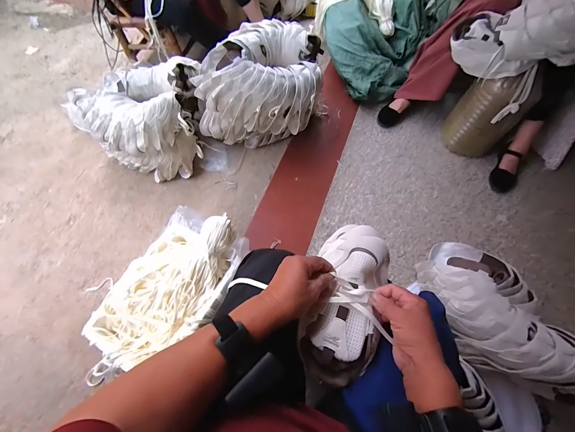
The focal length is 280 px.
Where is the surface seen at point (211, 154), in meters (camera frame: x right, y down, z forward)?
(-0.307, -0.246, 1.121)

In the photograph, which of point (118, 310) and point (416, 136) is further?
point (416, 136)

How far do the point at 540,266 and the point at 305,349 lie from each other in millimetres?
991

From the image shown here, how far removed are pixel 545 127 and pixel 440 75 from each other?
526 millimetres

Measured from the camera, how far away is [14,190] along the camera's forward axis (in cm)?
109.9

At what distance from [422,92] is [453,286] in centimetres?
78.1

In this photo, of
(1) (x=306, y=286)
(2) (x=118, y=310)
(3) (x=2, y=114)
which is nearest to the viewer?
(1) (x=306, y=286)

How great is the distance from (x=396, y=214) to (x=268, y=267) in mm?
702

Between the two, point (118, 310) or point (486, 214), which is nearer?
point (118, 310)

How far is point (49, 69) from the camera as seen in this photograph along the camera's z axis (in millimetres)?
1423

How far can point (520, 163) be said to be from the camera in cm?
110.5

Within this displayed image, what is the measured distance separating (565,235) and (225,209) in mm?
1245

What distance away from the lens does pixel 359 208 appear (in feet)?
3.315

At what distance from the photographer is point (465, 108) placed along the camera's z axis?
1.053 metres

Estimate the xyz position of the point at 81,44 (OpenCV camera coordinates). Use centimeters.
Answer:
(-109.7, -91.2, 148.8)

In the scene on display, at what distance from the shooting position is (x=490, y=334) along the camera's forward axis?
65.0 centimetres

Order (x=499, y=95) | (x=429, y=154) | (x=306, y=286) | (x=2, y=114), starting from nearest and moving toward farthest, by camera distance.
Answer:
(x=306, y=286), (x=499, y=95), (x=429, y=154), (x=2, y=114)

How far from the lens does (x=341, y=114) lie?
122.9cm

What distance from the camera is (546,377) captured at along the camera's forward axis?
574 millimetres

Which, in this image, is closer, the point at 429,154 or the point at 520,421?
the point at 520,421

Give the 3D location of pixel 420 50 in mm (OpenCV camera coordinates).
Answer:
(530, -659, 1113)

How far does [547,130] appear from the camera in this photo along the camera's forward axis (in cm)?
113.8

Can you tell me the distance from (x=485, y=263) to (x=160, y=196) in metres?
1.135
